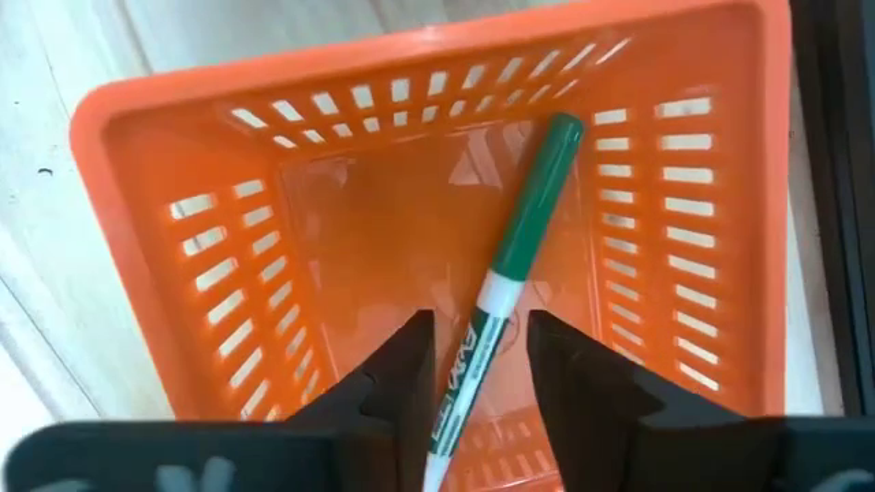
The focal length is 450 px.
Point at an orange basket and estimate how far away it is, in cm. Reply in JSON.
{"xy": [179, 253], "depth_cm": 7.8}
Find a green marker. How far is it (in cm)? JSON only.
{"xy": [509, 279], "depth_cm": 12.7}
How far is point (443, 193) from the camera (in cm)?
12.9
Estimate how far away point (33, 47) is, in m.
0.11
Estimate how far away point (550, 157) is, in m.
0.12
